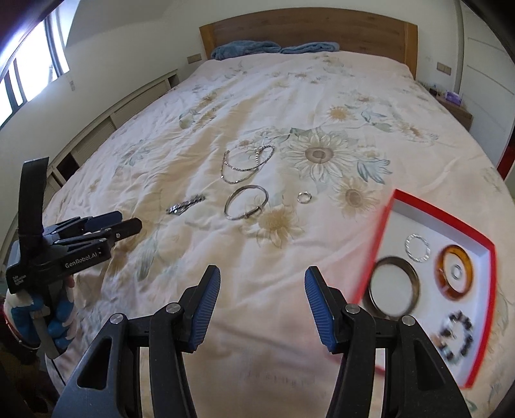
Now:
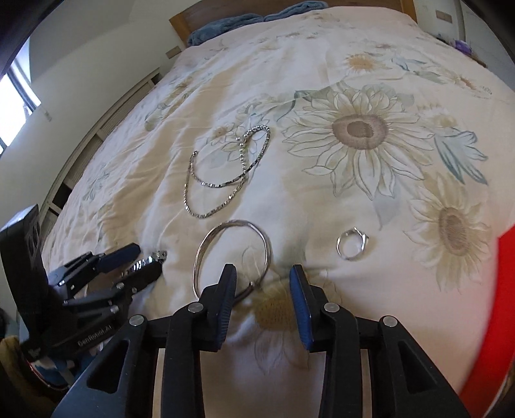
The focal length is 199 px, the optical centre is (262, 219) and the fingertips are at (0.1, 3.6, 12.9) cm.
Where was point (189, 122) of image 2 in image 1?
[223, 131]
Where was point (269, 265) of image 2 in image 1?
[266, 201]
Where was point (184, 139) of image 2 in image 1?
[220, 141]
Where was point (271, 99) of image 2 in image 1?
[276, 130]
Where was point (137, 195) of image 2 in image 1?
[186, 166]
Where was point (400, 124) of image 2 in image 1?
[341, 154]
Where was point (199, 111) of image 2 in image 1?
[230, 126]
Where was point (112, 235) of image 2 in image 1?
[159, 185]
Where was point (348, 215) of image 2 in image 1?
[304, 187]
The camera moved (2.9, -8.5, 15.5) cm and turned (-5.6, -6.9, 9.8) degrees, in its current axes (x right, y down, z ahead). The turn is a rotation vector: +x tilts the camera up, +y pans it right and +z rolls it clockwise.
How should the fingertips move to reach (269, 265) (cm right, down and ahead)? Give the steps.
In image 1: (266, 201)
Lens distortion: small
With the camera's turn undone = (266, 201) rotated by (5.6, 6.9, -9.8) degrees = (285, 178)
Disparity in y = 178 - 265 = -87 px
Pixels from centre = 178 - 219 = -41 px
Depth = (focal length * move down - pixels from centre * move ahead) / disparity = (199 * (-8.5) - (-41) * 15.5) / (-87) = (-1691.5 - (-635.5)) / (-87) = -1056 / (-87) = 12.1 cm
Right of the camera = (x - centre x) * depth / focal length = (269 - 262) * 12.1 / 199 = 0.4 cm
Down from the camera = (y - centre y) * depth / focal length = (265 - 219) * 12.1 / 199 = 2.8 cm
Offset = (right, down, depth) - fingertips = (0.4, 2.8, 12.1) - (0.1, 3.6, 12.9) = (0.3, -0.8, -0.8) cm
Between the fingers? maybe
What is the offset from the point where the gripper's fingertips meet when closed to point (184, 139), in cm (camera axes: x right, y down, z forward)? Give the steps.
In image 1: (220, 141)
Lens distortion: large, but it mostly cancels out here
With the camera's turn undone = (220, 141) rotated by (5.6, 6.9, -9.8) degrees = (229, 126)
Disparity in x = 229 - 184 = 45 px
Pixels from centre = 229 - 262 = -33 px
Depth = (focal length * move right - pixels from centre * move ahead) / disparity = (199 * 2.9 - (-33) * 15.5) / 45 = (577.1 - (-511.5)) / 45 = 1088.6 / 45 = 24.2 cm
Right of the camera ≈ -10.7 cm
Down from the camera ≈ -11.0 cm
Offset = (right, down, depth) - fingertips = (-10.7, -11.0, 24.2) - (0.1, 3.6, 12.9) = (-10.8, -14.6, 11.3) cm
Between the fingers? no
